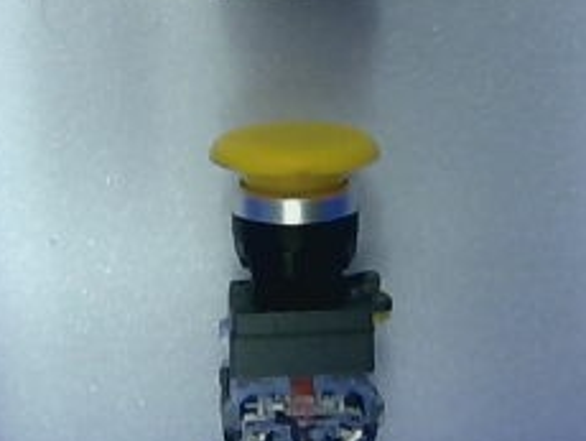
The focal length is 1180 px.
[request] What's the span of the yellow-capped button seen at [284, 159] along its longest direction? (Unit: centimeters)
[reply] 3.5 cm
